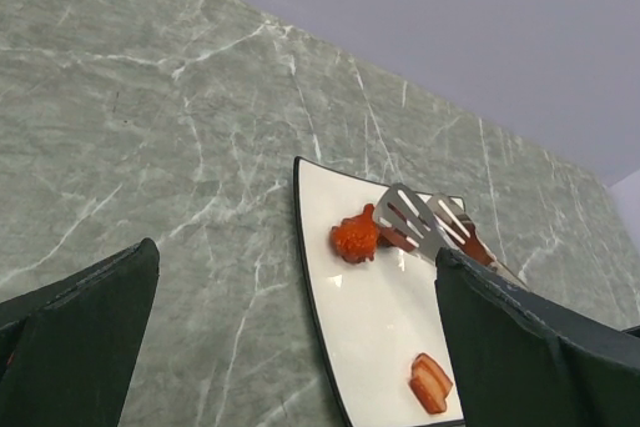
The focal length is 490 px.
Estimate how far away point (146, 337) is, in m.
0.29
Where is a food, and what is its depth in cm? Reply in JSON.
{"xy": [431, 385], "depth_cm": 35.7}
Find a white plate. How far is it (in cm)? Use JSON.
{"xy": [374, 307], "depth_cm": 38.3}
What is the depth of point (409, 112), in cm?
61.2
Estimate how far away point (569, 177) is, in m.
0.80
